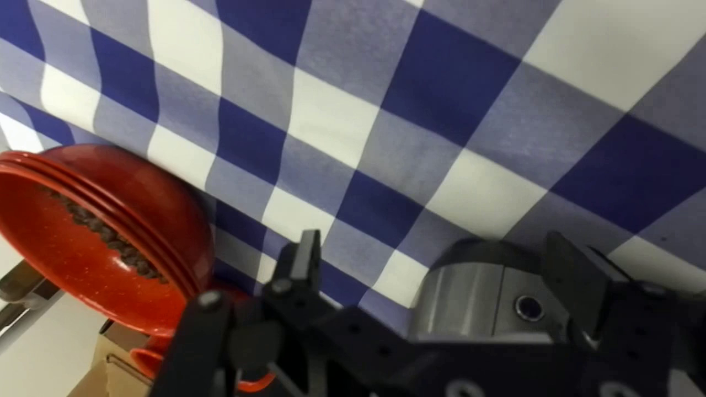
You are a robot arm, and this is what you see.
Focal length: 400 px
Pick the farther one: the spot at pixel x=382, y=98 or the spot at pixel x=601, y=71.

spot at pixel x=382, y=98

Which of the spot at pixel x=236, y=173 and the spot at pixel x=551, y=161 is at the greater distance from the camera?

spot at pixel x=236, y=173

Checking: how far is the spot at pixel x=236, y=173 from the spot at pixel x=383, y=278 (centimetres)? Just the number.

11.6

